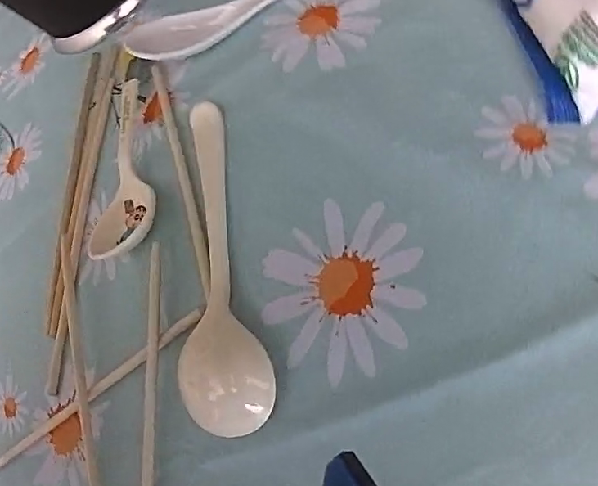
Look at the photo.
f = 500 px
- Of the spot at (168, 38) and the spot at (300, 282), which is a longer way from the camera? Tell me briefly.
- Farther: the spot at (168, 38)
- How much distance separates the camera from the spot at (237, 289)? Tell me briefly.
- 20.6 cm.
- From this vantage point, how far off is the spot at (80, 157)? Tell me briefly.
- 28.3 cm from the camera.
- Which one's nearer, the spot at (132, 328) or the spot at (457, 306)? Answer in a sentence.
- The spot at (457, 306) is in front.
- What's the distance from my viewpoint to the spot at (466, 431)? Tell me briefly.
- Looks like 15.2 cm.
